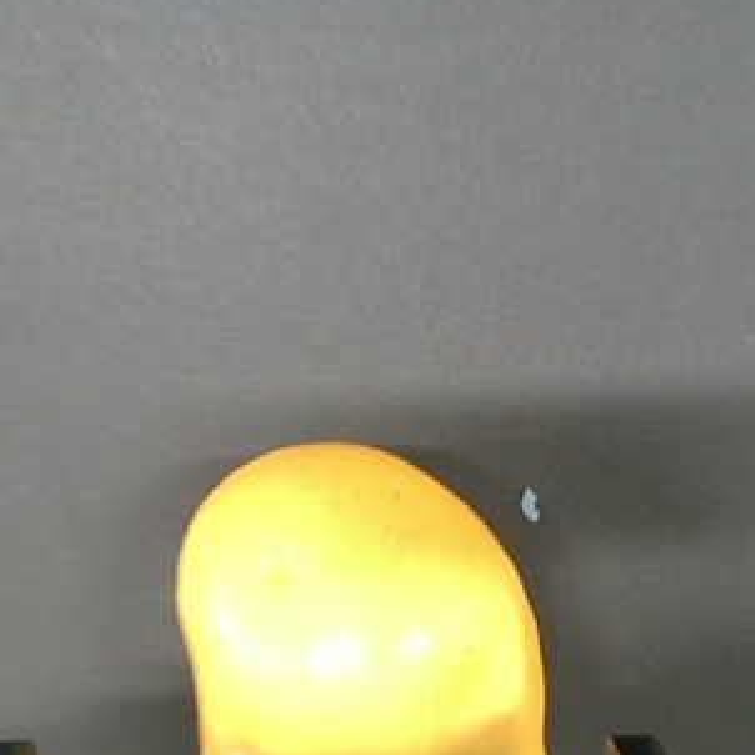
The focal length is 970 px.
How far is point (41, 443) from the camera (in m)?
0.199
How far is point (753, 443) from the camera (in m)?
0.199
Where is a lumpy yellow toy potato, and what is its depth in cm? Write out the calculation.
Position in the image: (356, 611)
Endpoints: (199, 719), (540, 668)
Size in pixels = sqrt((540 - 199)^2 + (719 - 668)^2) = 345 px
True size ≈ 6.0 cm
Distance from the camera = focal length * true size / size in pixels = 970 * 6.0 / 345 = 16.9 cm
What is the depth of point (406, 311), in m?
0.195
